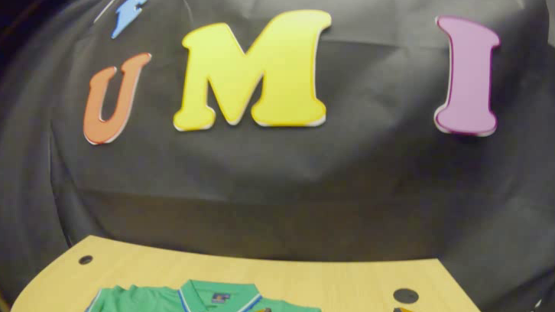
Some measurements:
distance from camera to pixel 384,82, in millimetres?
449 millimetres
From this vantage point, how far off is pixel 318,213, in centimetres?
51.3 centimetres
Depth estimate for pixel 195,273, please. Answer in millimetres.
489 millimetres
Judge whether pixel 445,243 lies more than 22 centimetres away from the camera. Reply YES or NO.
YES
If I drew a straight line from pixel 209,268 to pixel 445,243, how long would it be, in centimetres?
59.3 centimetres
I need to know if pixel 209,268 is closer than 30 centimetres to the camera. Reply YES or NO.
NO
